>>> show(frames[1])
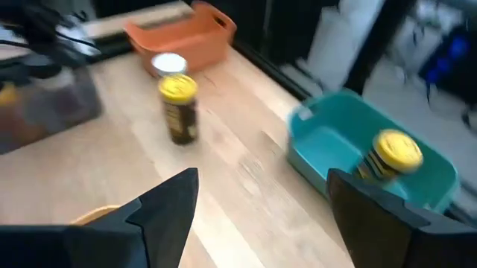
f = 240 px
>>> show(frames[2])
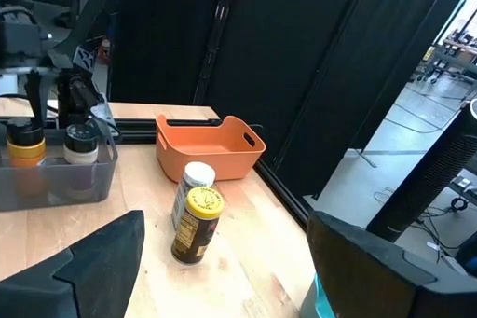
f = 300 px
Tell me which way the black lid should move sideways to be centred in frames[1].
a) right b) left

a

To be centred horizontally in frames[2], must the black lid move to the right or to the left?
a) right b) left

a

